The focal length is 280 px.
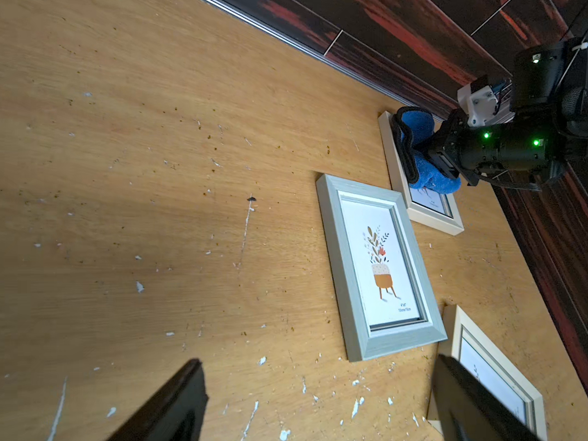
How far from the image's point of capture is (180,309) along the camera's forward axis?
0.217 m

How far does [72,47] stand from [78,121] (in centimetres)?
7.8

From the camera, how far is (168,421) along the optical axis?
0.253ft

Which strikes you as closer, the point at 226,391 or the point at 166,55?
the point at 226,391

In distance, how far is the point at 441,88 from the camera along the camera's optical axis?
0.588m

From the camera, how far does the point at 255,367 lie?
228 millimetres

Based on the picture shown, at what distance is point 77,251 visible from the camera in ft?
0.655

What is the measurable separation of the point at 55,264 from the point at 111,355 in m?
0.067

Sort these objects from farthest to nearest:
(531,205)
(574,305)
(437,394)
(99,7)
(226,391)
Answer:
1. (531,205)
2. (574,305)
3. (99,7)
4. (226,391)
5. (437,394)

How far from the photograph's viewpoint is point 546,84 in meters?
0.266

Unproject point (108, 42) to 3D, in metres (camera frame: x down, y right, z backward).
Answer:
(-0.164, -0.180, -0.277)

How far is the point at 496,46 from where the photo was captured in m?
0.511

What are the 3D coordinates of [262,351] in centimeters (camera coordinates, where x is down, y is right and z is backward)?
(10.2, -2.6, -23.5)

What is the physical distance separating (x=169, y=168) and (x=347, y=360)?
240 mm

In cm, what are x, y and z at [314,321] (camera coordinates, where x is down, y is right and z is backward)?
(9.3, 2.2, -27.2)

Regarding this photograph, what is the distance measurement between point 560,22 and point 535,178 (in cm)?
43.0

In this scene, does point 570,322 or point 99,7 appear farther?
point 570,322

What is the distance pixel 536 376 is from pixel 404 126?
1.500 ft

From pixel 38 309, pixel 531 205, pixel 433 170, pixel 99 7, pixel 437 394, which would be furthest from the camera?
pixel 531 205

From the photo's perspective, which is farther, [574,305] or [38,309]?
[574,305]

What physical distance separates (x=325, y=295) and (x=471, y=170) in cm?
26.6

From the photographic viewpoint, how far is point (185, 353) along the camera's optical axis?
8.15 inches

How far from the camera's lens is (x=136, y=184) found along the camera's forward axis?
23.7 cm
